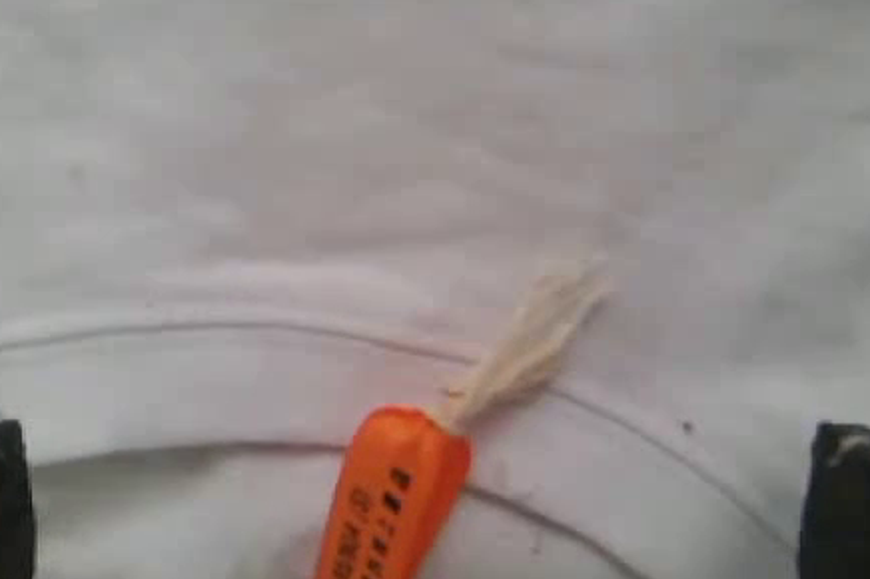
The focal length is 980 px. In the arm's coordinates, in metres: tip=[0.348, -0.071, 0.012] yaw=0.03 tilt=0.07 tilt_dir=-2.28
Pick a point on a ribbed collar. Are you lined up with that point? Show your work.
Ribbed collar: at (180, 366)
Spot straight below the gripper: (431, 407)
Gap right in the image ≈ -0.039 m
Gap up in the image ≈ -0.002 m
Image right, in the arm's axes = (cos(yaw), sin(yaw)) = (cos(0.03), sin(0.03)) = (1.000, 0.030)
Image up, in the arm's axes = (-sin(yaw), cos(yaw)) = (-0.030, 1.000)
Move = gap right × image right + gap up × image up = -0.039 × (1.000, 0.030) + (-0.002) × (-0.030, 1.000) = (-0.039, -0.003) m
New position = tip + move = (0.348, -0.071) + (-0.039, -0.003) = (0.309, -0.074) m
Length of the move = √((-0.039)² + (-0.003)²) = 0.039 m
Lined up (within 0.02 m)? 0.039 ≥ 0.02, so no
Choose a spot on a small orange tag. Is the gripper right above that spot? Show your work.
Small orange tag: at (388, 518)
Spot straight below the gripper: (431, 407)
Gap right in the image ≈ -0.007 m
Gap up in the image ≈ -0.018 m
Image right, in the arm's axes = (cos(yaw), sin(yaw)) = (cos(0.03), sin(0.03)) = (1.000, 0.030)
Image up, in the arm's axes = (-sin(yaw), cos(yaw)) = (-0.030, 1.000)
Move = gap right × image right + gap up × image up = -0.007 × (1.000, 0.030) + (-0.018) × (-0.030, 1.000) = (-0.006, -0.018) m
New position = tip + move = (0.348, -0.071) + (-0.006, -0.018) = (0.342, -0.089) m
Length of the move = √((-0.006)² + (-0.018)²) = 0.019 m
Lined up (within 0.02 m)? 0.019 < 0.02, so yes
